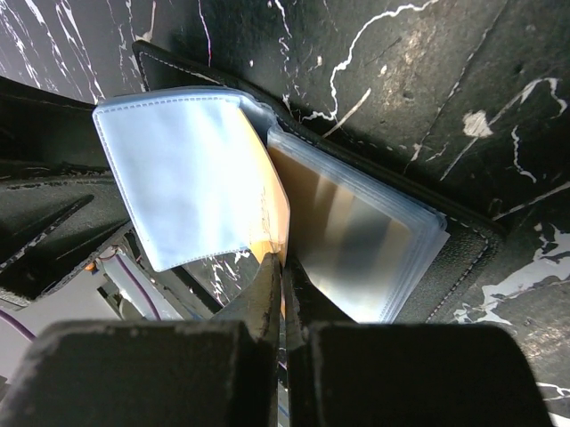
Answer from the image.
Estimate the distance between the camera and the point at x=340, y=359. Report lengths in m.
about 0.032 meters
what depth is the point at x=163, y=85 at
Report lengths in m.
about 0.168 meters
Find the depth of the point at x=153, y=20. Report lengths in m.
about 0.145 meters
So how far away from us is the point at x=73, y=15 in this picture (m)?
about 0.196 meters
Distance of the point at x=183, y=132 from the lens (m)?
about 0.132 meters
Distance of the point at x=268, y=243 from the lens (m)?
about 0.149 meters
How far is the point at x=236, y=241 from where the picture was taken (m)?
about 0.170 meters
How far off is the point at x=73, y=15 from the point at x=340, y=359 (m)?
about 0.243 meters
